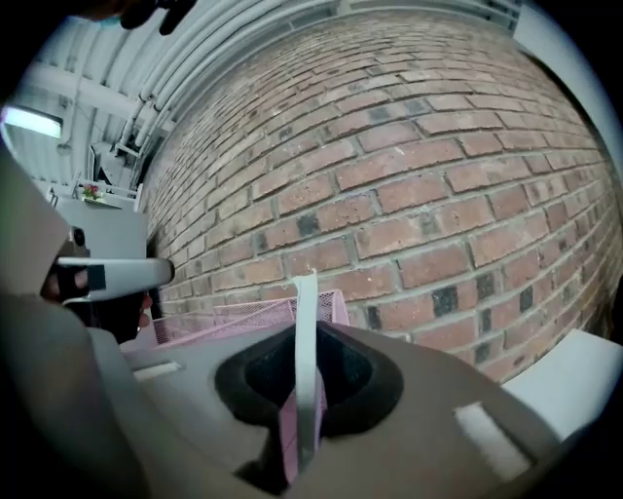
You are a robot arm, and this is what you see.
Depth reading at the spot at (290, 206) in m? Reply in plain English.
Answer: The scene depth at the spot at (290, 206) is 0.267m.
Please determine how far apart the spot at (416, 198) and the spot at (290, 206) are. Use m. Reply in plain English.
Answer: In the real scene, the spot at (416, 198) and the spot at (290, 206) are separated by 0.213m, point to point.
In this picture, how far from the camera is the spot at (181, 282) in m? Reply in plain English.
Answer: The distance between the lens and the spot at (181, 282) is 0.421m.
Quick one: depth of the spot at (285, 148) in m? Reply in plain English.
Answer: The depth of the spot at (285, 148) is 0.282m.
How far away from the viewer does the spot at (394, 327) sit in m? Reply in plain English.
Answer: The spot at (394, 327) lies at roughly 0.190m from the camera.
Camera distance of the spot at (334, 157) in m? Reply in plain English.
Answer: From the lens, the spot at (334, 157) is about 0.241m away.
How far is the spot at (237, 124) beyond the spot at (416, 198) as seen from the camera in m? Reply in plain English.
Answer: Relative to the camera, the spot at (237, 124) is deeper than the spot at (416, 198) by 0.178m.
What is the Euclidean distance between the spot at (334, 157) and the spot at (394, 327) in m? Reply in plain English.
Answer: The distance separating the spot at (334, 157) and the spot at (394, 327) is roughly 0.303m.
